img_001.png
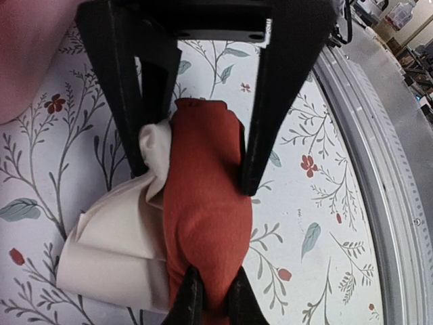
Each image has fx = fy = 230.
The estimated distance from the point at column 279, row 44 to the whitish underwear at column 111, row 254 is 0.108 metres.
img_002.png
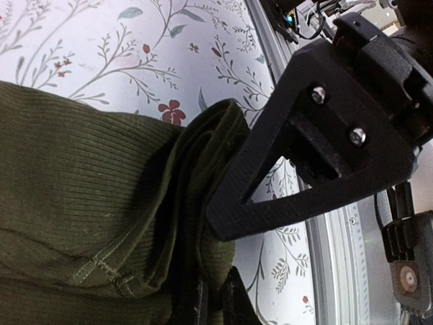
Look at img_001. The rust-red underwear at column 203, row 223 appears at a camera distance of 0.084 metres.
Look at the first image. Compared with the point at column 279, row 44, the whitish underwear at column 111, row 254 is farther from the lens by 0.033 metres.
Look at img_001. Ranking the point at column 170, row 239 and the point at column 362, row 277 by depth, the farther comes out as the point at column 362, row 277.
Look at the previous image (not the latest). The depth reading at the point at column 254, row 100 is 0.074 metres.
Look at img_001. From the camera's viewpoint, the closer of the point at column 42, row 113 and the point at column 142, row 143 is the point at column 142, row 143.
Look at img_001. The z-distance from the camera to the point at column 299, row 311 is 0.116 metres.
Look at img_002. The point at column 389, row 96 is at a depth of 0.066 metres.
